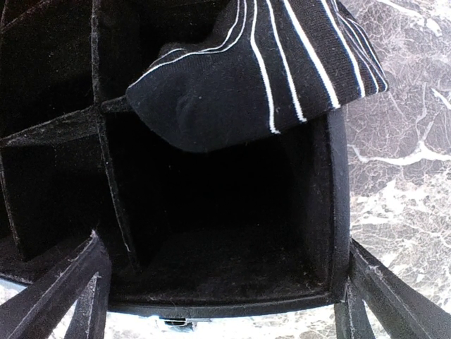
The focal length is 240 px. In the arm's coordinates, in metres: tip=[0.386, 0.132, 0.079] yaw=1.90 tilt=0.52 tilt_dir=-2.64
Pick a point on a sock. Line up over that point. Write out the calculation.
Sock: pixel (279, 63)
Going straight down, the gripper lands at: (232, 212)
Offset right in the picture ≈ 0.017 m
Offset up in the picture ≈ 0.063 m
Picture right, in the arm's axes = (cos(yaw), sin(yaw)) = (cos(1.90), sin(1.90)) = (-0.323, 0.946)
Picture up, in the arm's axes = (-sin(yaw), cos(yaw)) = (-0.946, -0.323)
Move = offset right * picture right + offset up * picture up = 0.017 * (-0.323, 0.946) + 0.063 * (-0.946, -0.323) = (-0.065, -0.004) m
Target = tip + move = (0.386, 0.132) + (-0.065, -0.004) = (0.321, 0.128) m
Distance to move = sqrt((-0.065)^2 + (-0.004)^2) = 0.065 m
Lined up before moving (within 0.02 m)? 0.065 >= 0.02, so no
